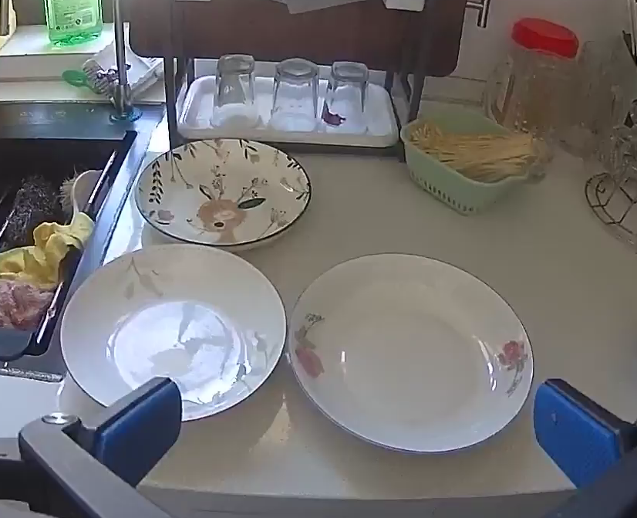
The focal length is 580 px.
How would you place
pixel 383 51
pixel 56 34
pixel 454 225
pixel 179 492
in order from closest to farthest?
pixel 179 492 < pixel 454 225 < pixel 383 51 < pixel 56 34

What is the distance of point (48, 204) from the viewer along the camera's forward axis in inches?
26.80

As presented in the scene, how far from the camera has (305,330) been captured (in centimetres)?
47.6

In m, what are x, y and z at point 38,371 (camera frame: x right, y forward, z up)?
(-0.238, 0.445, -0.095)

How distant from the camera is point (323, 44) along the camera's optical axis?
68.9 centimetres

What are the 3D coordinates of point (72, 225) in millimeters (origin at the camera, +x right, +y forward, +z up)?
(-273, 601, 37)

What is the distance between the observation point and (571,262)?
0.600m

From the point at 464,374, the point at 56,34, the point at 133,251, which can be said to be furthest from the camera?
the point at 56,34

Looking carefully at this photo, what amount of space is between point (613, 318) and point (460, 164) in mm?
238

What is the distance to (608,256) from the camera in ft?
2.005

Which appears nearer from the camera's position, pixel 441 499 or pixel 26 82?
pixel 441 499

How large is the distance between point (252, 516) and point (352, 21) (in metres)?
0.557

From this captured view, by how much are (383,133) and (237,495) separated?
0.474 metres

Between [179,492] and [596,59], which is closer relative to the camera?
[179,492]

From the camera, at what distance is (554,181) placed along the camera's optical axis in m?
0.710

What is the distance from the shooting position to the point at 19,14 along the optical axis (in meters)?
0.826

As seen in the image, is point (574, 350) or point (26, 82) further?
point (26, 82)

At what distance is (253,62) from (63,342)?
423mm

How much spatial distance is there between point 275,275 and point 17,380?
0.852 feet

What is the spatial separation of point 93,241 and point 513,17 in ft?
2.010

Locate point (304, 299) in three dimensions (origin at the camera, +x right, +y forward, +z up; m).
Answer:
(-0.012, 0.486, -0.034)

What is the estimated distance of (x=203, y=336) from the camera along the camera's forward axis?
0.488m

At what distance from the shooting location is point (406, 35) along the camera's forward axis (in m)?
0.664
